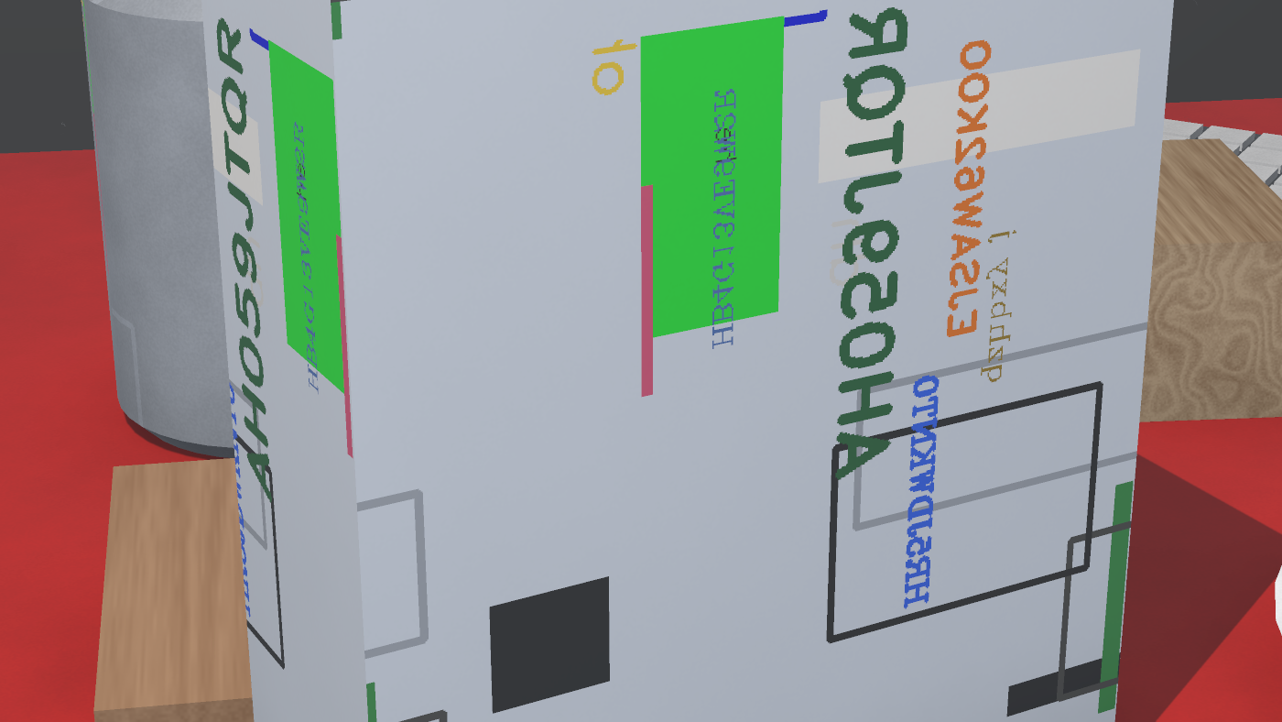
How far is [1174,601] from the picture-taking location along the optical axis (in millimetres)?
580

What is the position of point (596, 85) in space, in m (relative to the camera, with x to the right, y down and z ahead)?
(-0.007, -0.044, 0.392)

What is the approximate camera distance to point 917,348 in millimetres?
444

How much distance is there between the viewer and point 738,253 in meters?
0.417

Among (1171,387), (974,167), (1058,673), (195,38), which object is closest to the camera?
(974,167)

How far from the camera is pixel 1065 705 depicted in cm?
49.5

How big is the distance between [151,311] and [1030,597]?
10.61 inches

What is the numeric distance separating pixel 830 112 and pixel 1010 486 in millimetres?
92

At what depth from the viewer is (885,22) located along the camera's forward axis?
416 millimetres

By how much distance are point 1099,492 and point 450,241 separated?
157mm

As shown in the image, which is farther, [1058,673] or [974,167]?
[1058,673]

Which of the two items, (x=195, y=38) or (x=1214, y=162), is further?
(x=1214, y=162)

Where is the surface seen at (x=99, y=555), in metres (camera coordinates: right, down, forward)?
(-0.134, 0.048, 0.604)

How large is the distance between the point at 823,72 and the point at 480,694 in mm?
122

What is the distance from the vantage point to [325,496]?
1.344ft

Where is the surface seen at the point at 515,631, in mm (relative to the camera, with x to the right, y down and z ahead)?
(-22, 47, 421)

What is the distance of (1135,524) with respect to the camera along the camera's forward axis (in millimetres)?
618

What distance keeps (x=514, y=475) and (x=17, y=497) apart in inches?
10.48

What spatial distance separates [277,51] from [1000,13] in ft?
0.419

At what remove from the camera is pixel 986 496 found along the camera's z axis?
1.524ft

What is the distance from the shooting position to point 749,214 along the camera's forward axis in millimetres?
416

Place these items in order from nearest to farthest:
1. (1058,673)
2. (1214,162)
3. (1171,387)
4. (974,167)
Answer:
(974,167)
(1058,673)
(1171,387)
(1214,162)

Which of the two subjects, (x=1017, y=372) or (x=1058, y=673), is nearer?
(x=1017, y=372)
